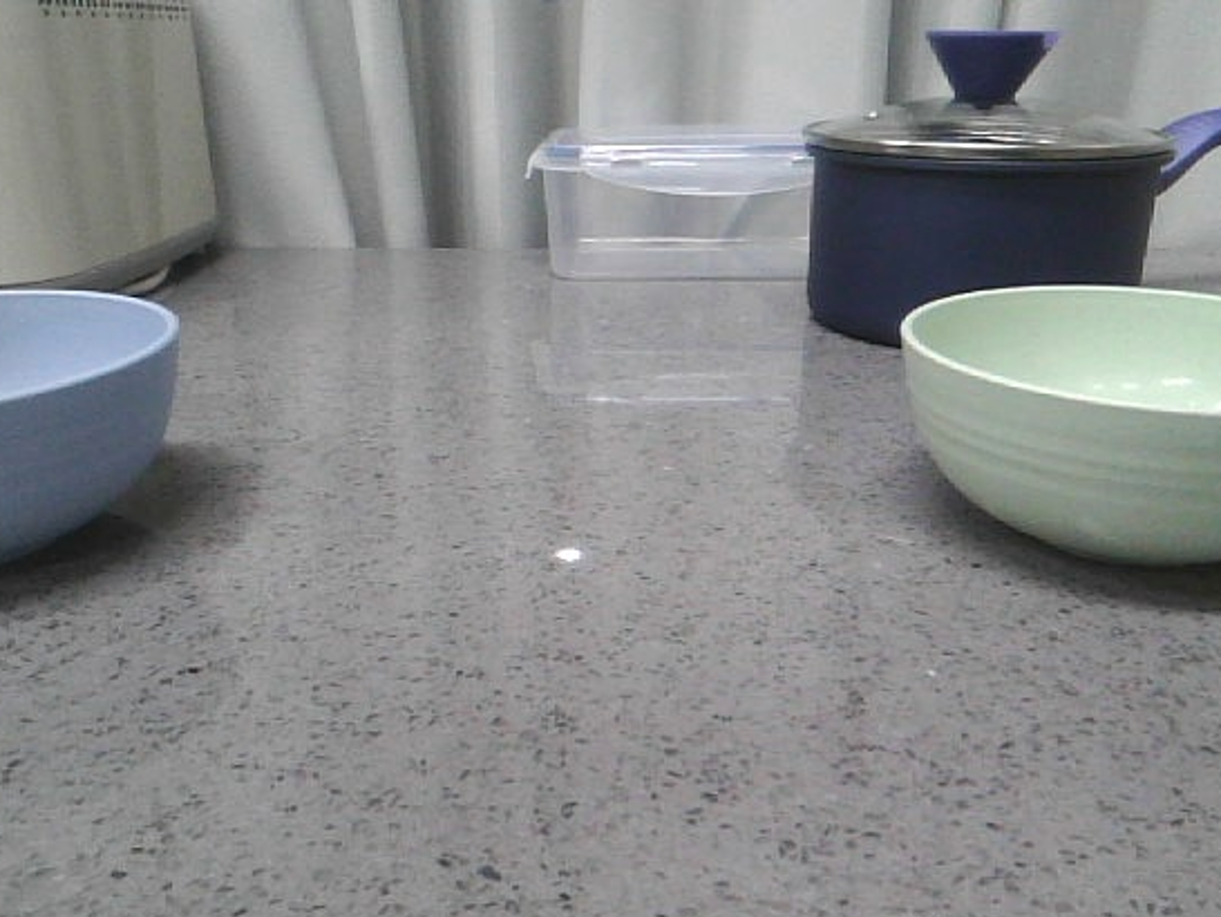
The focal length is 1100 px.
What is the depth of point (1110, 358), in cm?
37.1
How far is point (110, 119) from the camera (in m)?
0.549
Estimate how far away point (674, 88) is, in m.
0.767
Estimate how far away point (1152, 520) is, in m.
0.268
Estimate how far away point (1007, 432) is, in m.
0.276
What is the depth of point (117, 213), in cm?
55.9
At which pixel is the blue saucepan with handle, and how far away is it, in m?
(953, 193), 0.473 m
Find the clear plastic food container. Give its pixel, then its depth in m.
(694, 204), 0.817 m
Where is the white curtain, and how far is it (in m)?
(343, 124), 0.789 m
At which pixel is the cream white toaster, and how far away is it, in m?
(77, 135), 0.522 m
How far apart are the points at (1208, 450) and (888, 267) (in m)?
0.265
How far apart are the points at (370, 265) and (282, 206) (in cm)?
9.5
